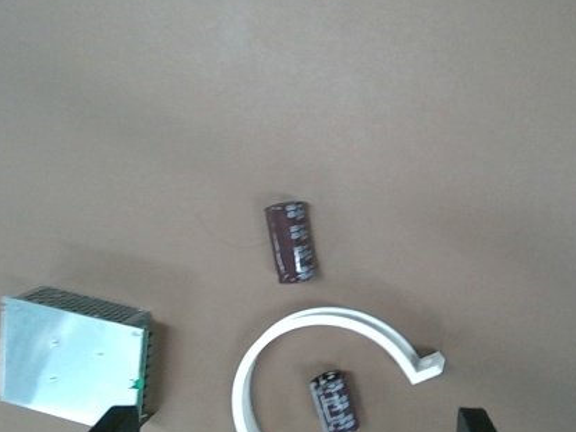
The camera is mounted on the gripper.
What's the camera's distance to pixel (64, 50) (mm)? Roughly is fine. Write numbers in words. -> Four hundred sixty-eight millimetres
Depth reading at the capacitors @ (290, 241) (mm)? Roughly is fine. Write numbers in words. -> Four hundred thirteen millimetres
